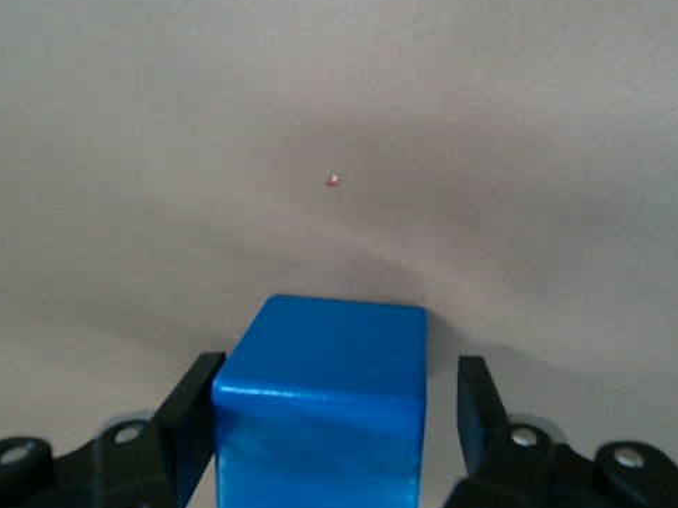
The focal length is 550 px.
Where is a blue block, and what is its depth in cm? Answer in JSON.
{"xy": [317, 395], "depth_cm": 12.3}
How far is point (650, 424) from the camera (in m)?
0.17
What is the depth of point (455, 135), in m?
0.16
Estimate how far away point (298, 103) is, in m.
0.16
